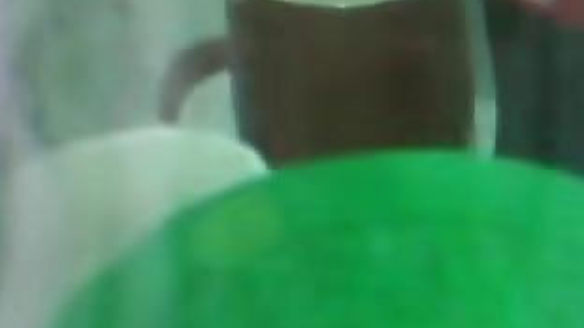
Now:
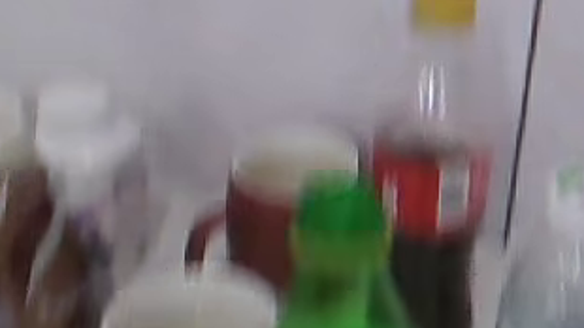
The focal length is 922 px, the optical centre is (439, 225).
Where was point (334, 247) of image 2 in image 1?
out of view
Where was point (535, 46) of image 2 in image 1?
out of view
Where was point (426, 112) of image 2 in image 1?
out of view
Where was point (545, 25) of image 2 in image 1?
out of view
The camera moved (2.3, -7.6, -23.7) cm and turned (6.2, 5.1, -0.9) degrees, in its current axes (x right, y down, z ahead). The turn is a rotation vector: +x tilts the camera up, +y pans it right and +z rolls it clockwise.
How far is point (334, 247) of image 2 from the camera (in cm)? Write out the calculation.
Same point in image 1: out of view, so can't triangulate
Estimated depth ≈ 31.7 cm
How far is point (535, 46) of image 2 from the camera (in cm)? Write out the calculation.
Same point in image 1: out of view, so can't triangulate
Estimated depth ≈ 57.5 cm
